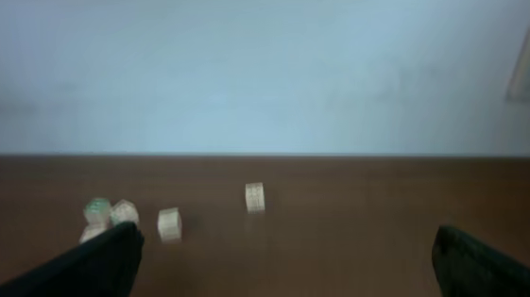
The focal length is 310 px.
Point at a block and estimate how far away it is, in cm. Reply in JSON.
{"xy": [169, 218], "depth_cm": 49.4}
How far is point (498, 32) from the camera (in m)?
0.510
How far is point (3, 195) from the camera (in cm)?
61.5
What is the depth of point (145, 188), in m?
0.612
